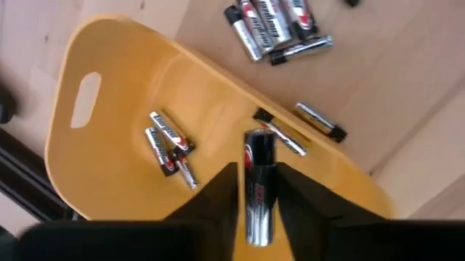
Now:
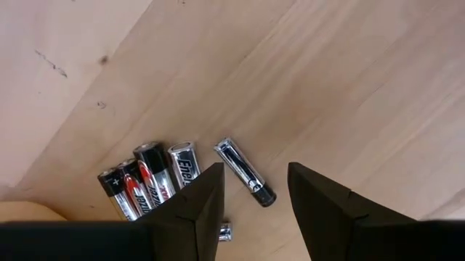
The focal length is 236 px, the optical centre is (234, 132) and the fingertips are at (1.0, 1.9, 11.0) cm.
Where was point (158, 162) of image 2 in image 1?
out of view
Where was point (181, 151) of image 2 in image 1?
out of view
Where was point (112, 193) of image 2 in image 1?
[233, 21]
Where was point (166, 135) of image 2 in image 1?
out of view
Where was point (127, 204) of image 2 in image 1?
[244, 28]
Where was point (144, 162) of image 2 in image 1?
out of view
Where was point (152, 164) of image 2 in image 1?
out of view
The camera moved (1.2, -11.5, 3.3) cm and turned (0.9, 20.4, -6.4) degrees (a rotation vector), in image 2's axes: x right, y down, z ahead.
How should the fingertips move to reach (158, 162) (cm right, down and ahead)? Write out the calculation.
Same point in image 1: out of view, so can't triangulate
Depth by eye ≈ 11.3 cm
Right of the camera = (x − centre x) × depth / focal length = (158 − 234) × 11.3 / 236 = -3.6 cm
Down from the camera = (y − centre y) × depth / focal length = (162 − 132) × 11.3 / 236 = 1.4 cm
Offset = (right, down, depth) − fingertips = (-3.6, 1.4, 11.3) − (1.0, 1.9, 11.0) = (-4.6, -0.5, 0.3) cm
Would closing now pinch that exact spot? maybe
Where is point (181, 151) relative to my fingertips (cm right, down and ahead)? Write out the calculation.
Same point in image 1: out of view, so can't triangulate
Depth by eye ≈ 11.5 cm
Right of the camera = (x − centre x) × depth / focal length = (181 − 234) × 11.5 / 236 = -2.6 cm
Down from the camera = (y − centre y) × depth / focal length = (151 − 132) × 11.5 / 236 = 0.9 cm
Offset = (right, down, depth) − fingertips = (-2.6, 0.9, 11.5) − (1.0, 1.9, 11.0) = (-3.6, -1.0, 0.5) cm
Would closing now pinch that exact spot? maybe
